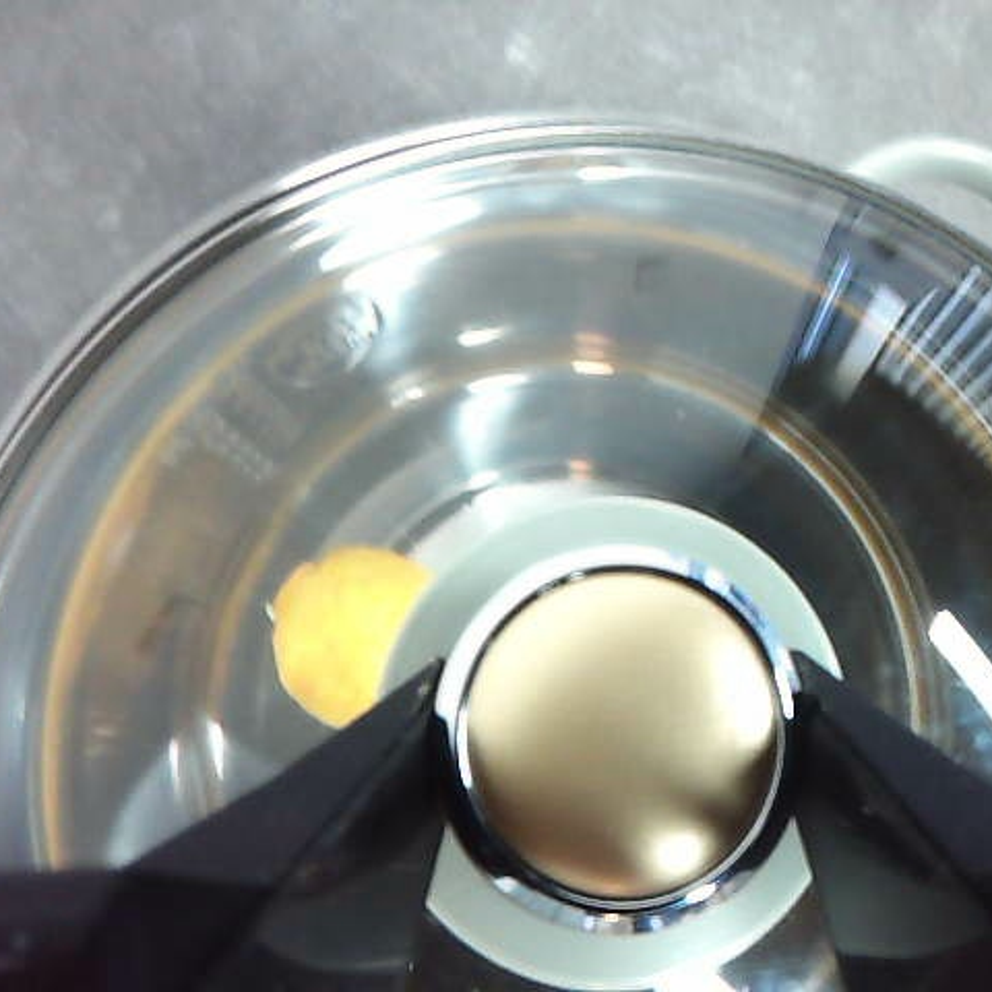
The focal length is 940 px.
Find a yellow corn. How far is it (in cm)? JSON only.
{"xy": [346, 631], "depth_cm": 23.0}
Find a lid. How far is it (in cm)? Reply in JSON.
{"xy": [625, 269], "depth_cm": 19.4}
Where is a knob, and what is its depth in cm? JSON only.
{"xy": [614, 734], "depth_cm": 10.5}
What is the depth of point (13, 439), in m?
0.151
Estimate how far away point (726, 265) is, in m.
0.190
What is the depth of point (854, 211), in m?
0.178
